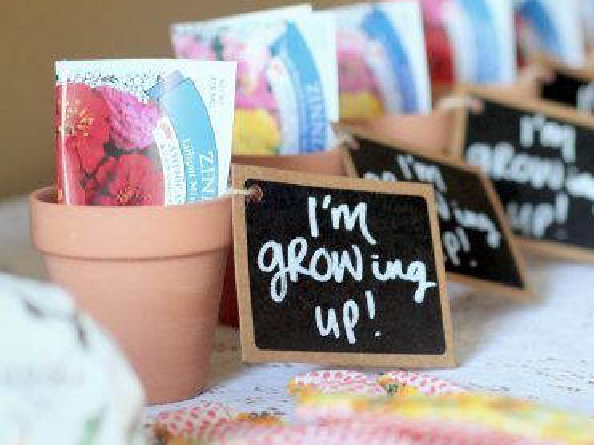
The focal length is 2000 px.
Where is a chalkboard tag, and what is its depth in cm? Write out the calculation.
Position in the image: (338, 271)
Edge pixels: (232, 213), (450, 332)
Span in pixels = √((450 - 232)² + (332 - 213)²) = 248 px
Physical span ≈ 11.9 cm
Depth = focal length · physical span / span in pixels = 2000 · 11.9 / 248 = 96.0 cm
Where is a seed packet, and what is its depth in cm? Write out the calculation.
Position in the image: (143, 132)
Edge pixels: (56, 140), (231, 122)
Span in pixels = √((231 - 56)² + (140 - 122)²) = 176 px
Physical span ≈ 8.0 cm
Depth = focal length · physical span / span in pixels = 2000 · 8.0 / 176 = 90.9 cm
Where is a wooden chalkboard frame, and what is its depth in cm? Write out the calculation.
Position in the image: (330, 356)
Edge pixels: (232, 199), (453, 364)
Span in pixels = √((453 - 232)² + (364 - 199)²) = 276 px
Physical span ≈ 12.8 cm
Depth = focal length · physical span / span in pixels = 2000 · 12.8 / 276 = 92.8 cm
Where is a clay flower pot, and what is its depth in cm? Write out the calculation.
Position in the image: (143, 280)
Edge pixels: (52, 188), (208, 356)
Span in pixels = √((208 - 52)² + (356 - 188)²) = 229 px
Physical span ≈ 10.4 cm
Depth = focal length · physical span / span in pixels = 2000 · 10.4 / 229 = 90.8 cm
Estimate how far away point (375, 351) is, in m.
0.963
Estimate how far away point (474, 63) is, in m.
1.283
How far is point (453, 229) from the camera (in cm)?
107.0
